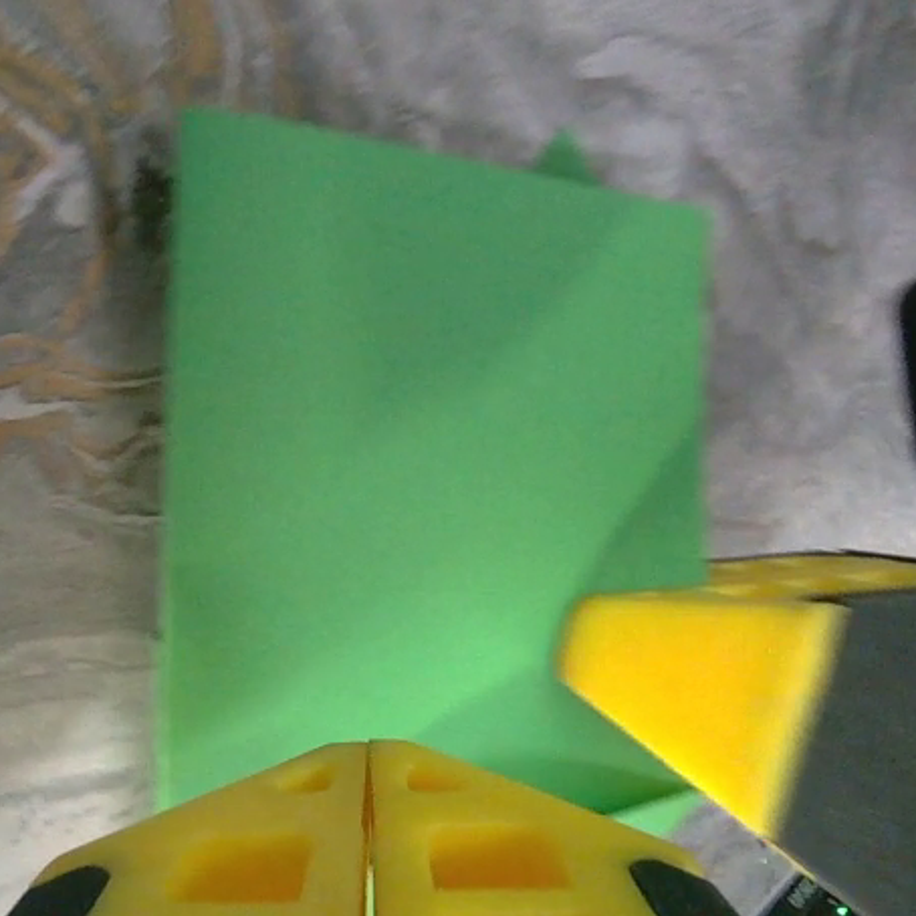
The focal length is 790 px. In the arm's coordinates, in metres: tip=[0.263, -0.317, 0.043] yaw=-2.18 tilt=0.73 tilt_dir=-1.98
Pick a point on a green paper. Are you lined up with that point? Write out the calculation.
Green paper: at (434, 358)
Spot straight below the gripper: (268, 710)
Offset right in the image ≈ 0.030 m
Offset up in the image ≈ 0.045 m
Image right, in the arm's axes = (cos(yaw), sin(yaw)) = (cos(-2.18), sin(-2.18)) = (-0.572, -0.820)
Image up, in the arm's axes = (-sin(yaw), cos(yaw)) = (0.820, -0.572)
Move = offset right × image right + offset up × image up = 0.030 × (-0.572, -0.820) + 0.045 × (0.820, -0.572) = (0.020, -0.050) m
Goal = tip + move = (0.263, -0.317) + (0.020, -0.050) = (0.283, -0.367) m
Length of the move = √(0.020² + (-0.050)²) = 0.054 m
Lined up (within 0.02 m)? 0.054 ≥ 0.02, so no
